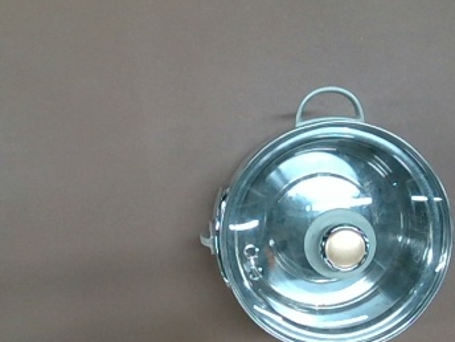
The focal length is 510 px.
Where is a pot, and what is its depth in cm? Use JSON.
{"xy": [328, 237], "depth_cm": 47.9}
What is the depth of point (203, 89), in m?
0.637
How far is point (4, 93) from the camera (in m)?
0.635
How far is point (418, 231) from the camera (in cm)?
56.6
